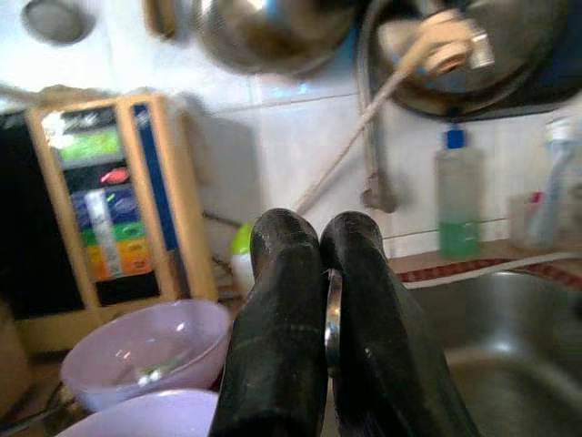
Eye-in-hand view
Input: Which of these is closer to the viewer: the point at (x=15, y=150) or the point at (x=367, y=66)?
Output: It looks like the point at (x=15, y=150) is nearer.
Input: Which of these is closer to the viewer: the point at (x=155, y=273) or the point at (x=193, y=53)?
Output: It looks like the point at (x=155, y=273) is nearer.
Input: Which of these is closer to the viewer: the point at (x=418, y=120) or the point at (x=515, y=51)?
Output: It looks like the point at (x=515, y=51) is nearer.
